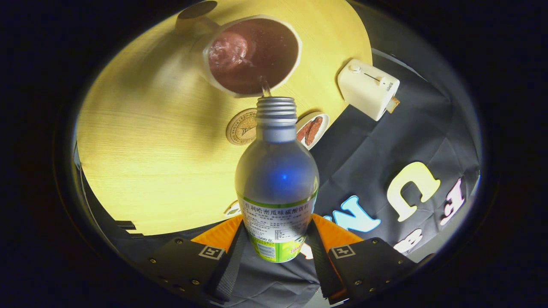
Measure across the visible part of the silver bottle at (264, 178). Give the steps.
Real size ≈ 5.5 cm
Edge pixels: (235, 176), (317, 182)
Size in pixels = √((317 - 235)² + (182 - 176)²) = 82 px
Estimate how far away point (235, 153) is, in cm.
30.2
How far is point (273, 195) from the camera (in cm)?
7.9
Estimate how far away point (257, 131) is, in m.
0.088
